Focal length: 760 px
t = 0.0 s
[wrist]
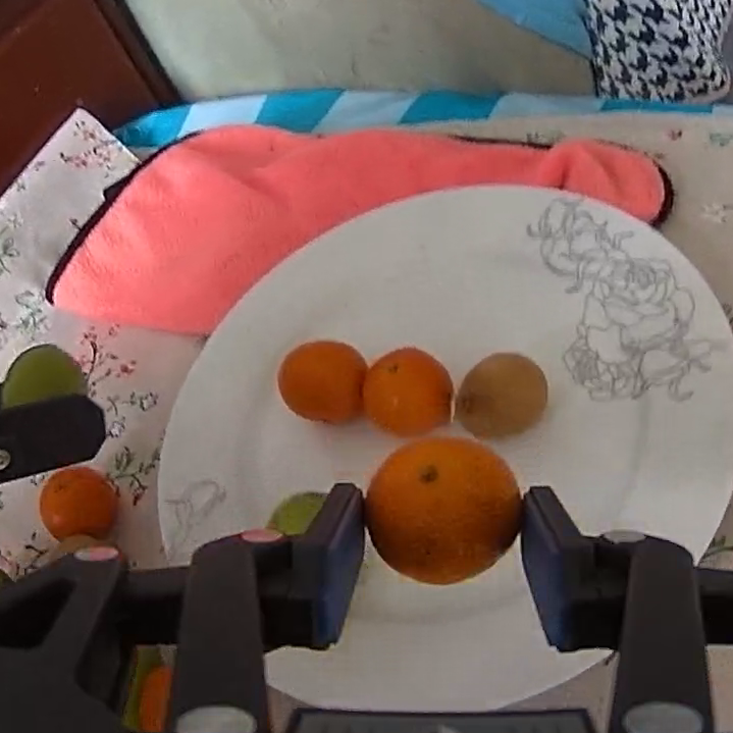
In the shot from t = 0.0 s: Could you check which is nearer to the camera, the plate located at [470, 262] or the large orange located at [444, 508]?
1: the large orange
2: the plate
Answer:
1
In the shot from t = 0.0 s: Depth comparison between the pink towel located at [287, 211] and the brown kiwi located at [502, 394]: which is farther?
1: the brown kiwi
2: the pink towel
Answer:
2
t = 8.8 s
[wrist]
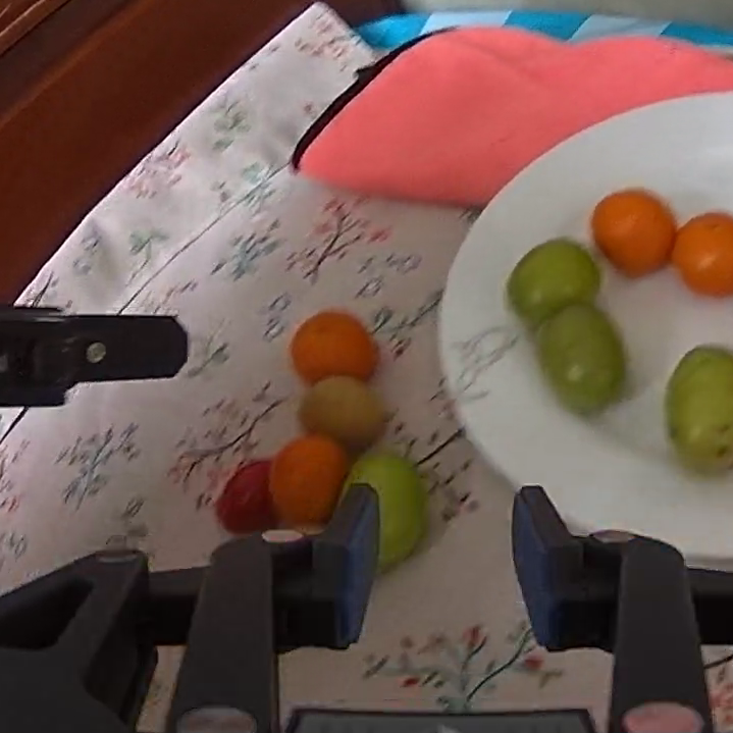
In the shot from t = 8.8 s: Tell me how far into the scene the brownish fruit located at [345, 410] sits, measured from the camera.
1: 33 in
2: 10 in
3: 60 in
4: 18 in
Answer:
2
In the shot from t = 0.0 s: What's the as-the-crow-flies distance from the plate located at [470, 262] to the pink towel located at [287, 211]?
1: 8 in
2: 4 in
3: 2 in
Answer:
2
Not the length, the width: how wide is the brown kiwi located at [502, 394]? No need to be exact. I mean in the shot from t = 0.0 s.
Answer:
1 in.
